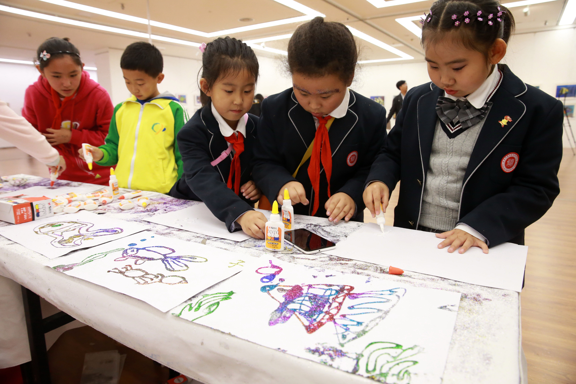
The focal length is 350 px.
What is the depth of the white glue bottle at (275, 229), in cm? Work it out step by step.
Opposite edges: (274, 200), (274, 251)
Real size ≈ 12.0 cm
Size in pixels = 251 − 200 = 51 px
Distance from the camera = focal length × real size / size in pixels = 350 × 12.0 / 51 = 82.4 cm
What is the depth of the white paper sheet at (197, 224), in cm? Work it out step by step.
Opposite edges: (154, 215), (250, 237)
Real size ≈ 30.5 cm
Size in pixels = √((250 − 154)² + (237 − 215)²) = 98 px
Distance from the camera = focal length × real size / size in pixels = 350 × 30.5 / 98 = 108.9 cm
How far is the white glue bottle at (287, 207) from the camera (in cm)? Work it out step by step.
Opposite edges: (286, 188), (288, 230)
Real size ≈ 11.3 cm
Size in pixels = √((288 − 286)² + (230 − 188)²) = 42 px
Distance from the camera = focal length × real size / size in pixels = 350 × 11.3 / 42 = 94.2 cm
